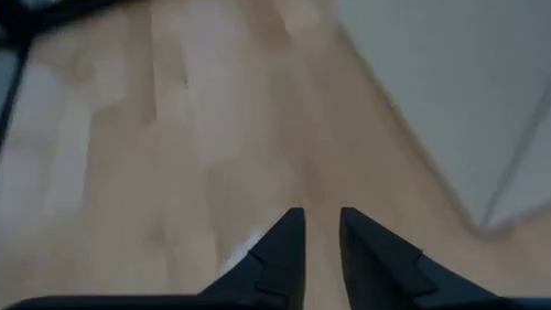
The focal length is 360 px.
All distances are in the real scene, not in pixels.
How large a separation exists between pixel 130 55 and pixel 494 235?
0.479m

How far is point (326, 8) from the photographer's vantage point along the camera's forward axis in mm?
452

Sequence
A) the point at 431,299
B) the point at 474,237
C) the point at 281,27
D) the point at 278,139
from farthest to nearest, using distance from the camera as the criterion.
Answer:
the point at 281,27
the point at 278,139
the point at 474,237
the point at 431,299

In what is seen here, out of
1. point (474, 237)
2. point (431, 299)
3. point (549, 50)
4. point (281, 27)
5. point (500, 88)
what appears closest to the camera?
point (431, 299)

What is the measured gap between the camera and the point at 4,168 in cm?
42.8

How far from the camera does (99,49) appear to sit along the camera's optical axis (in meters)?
0.532

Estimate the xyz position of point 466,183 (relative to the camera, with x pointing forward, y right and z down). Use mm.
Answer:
(241, 132, 20)

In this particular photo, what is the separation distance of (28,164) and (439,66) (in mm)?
445

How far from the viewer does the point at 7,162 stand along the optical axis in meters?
0.433

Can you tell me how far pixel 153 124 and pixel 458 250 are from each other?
32.9cm

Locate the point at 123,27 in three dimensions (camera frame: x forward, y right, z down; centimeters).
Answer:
(55.3, -23.1, -19.5)

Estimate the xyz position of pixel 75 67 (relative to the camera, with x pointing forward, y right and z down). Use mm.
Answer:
(519, -285, -124)

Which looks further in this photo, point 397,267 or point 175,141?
point 175,141

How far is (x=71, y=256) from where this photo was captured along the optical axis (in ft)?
1.091

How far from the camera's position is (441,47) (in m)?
0.208

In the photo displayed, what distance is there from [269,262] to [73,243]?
0.336 m

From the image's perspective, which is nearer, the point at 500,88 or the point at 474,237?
the point at 500,88

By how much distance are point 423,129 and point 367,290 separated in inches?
9.24

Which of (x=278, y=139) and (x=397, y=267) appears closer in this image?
(x=397, y=267)

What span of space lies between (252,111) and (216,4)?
0.232 m

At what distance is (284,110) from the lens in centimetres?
36.9

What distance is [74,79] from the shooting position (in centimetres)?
50.2

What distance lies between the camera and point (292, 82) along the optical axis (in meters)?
0.390
